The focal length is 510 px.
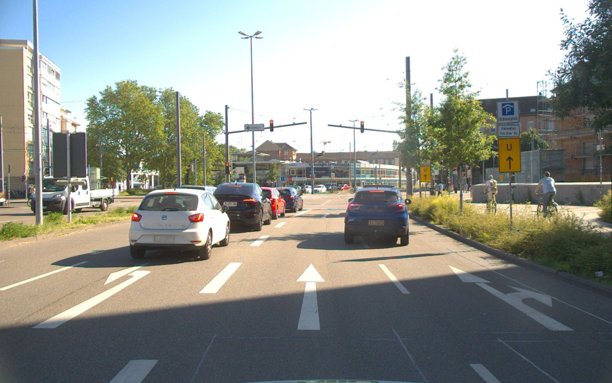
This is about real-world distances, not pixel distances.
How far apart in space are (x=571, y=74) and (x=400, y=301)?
487 cm

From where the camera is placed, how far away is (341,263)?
1061 cm

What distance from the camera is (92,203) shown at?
31.9 m

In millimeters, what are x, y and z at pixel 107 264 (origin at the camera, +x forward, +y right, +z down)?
(10179, -4024, 1433)

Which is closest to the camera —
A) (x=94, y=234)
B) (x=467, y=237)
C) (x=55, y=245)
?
(x=55, y=245)

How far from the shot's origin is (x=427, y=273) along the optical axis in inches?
372

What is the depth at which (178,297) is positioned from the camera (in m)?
7.21

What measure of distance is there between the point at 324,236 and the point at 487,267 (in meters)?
6.93

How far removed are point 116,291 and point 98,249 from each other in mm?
5396

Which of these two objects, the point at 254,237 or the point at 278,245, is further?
the point at 254,237

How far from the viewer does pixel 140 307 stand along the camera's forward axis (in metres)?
6.70

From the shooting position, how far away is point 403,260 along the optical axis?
11.2 metres

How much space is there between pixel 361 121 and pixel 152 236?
29955 millimetres

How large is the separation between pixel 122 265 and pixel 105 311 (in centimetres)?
380

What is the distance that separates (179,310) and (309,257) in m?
5.34

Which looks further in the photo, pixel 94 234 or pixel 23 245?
pixel 94 234

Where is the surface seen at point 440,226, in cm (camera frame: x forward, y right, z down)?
(1888, 473, 134)

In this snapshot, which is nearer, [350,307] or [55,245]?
[350,307]

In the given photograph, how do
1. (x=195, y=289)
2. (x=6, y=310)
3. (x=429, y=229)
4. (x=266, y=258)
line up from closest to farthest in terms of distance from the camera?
(x=6, y=310)
(x=195, y=289)
(x=266, y=258)
(x=429, y=229)

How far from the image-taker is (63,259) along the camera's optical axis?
10.7 m

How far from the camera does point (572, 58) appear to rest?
8.63m

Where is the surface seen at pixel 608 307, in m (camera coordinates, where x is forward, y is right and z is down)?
(6.78, 3.92, 1.49)

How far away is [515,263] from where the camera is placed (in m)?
10.7
